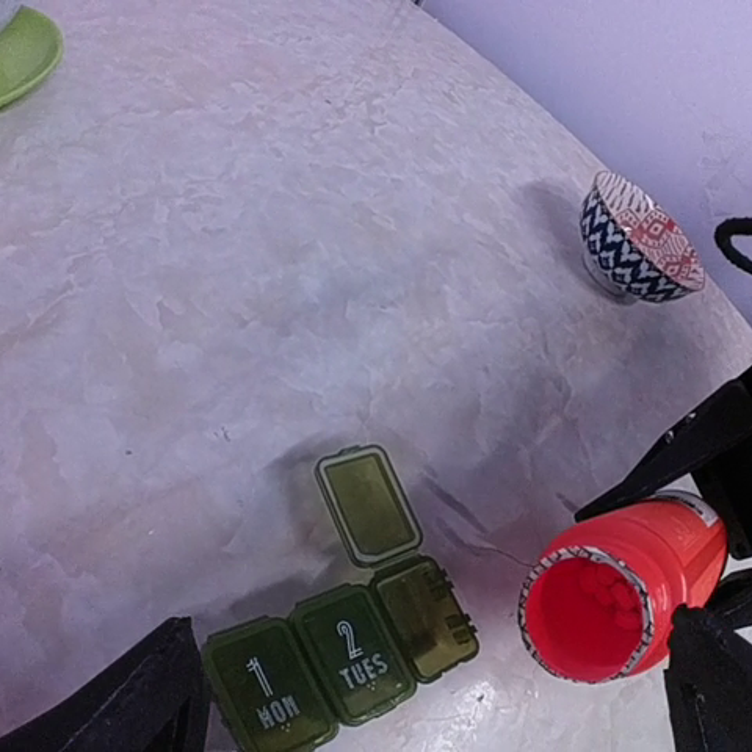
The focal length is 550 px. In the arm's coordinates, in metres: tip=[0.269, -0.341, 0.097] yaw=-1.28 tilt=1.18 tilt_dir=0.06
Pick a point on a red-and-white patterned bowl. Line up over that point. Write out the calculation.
Red-and-white patterned bowl: pixel (616, 235)
Spot straight below the gripper: (320, 682)
Offset right in the picture: about 0.166 m
Offset up in the picture: about 0.270 m
Picture right, in the arm's axes = (cos(yaw), sin(yaw)) = (cos(-1.28), sin(-1.28)) = (0.287, -0.958)
Picture up, in the arm's axes = (-sin(yaw), cos(yaw)) = (0.958, 0.287)
Move = offset right * picture right + offset up * picture up = 0.166 * (0.287, -0.958) + 0.270 * (0.958, 0.287) = (0.306, -0.082) m
Target = tip + move = (0.269, -0.341) + (0.306, -0.082) = (0.575, -0.423) m
Length of the move = sqrt(0.306^2 + (-0.082)^2) = 0.317 m
Lined up before the move (within 0.02 m)? 0.317 >= 0.02, so no
